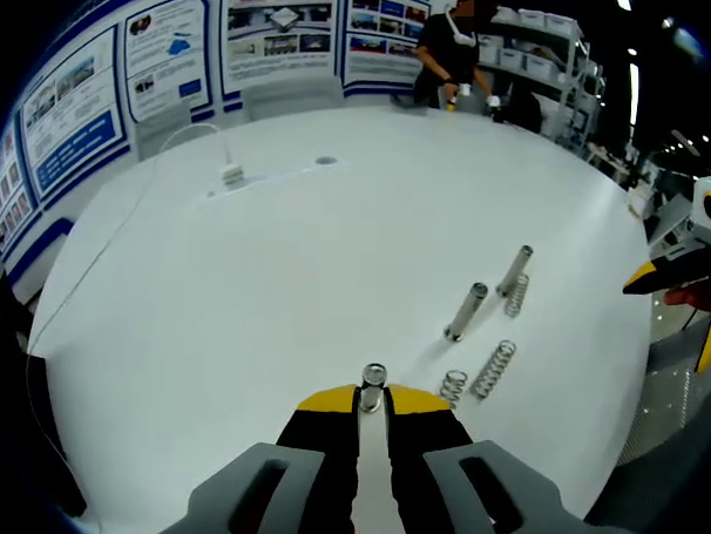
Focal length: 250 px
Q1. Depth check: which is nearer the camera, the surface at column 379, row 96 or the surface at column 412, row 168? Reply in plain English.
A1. The surface at column 412, row 168 is closer to the camera.

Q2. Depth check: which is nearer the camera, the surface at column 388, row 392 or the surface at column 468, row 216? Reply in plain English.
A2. The surface at column 388, row 392 is closer to the camera.

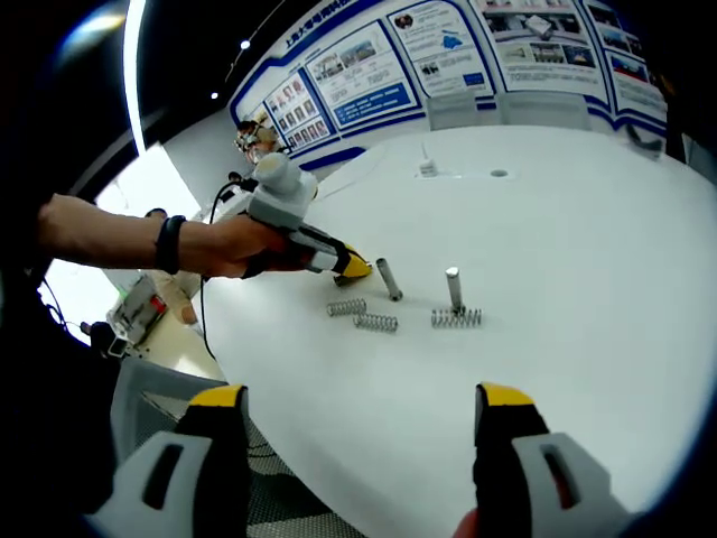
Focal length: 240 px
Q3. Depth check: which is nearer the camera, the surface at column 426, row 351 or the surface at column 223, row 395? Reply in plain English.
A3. The surface at column 223, row 395 is closer to the camera.

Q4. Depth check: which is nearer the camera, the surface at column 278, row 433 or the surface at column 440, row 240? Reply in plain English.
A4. The surface at column 278, row 433 is closer to the camera.

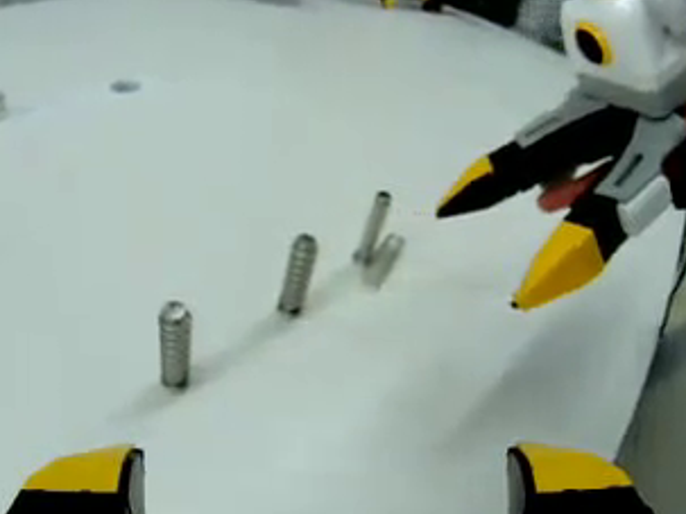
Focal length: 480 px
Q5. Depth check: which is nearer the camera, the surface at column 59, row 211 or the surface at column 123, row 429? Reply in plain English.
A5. The surface at column 123, row 429 is closer to the camera.

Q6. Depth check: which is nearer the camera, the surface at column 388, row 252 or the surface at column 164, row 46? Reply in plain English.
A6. The surface at column 388, row 252 is closer to the camera.

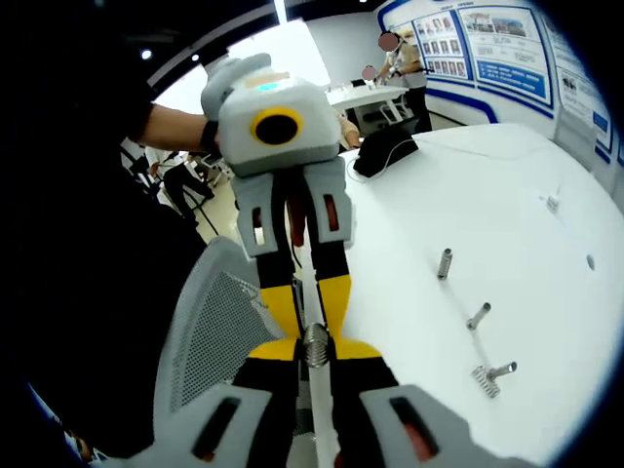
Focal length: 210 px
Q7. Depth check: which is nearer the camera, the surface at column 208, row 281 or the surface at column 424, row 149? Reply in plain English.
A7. The surface at column 208, row 281 is closer to the camera.

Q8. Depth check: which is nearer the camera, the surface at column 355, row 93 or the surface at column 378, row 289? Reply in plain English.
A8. The surface at column 378, row 289 is closer to the camera.

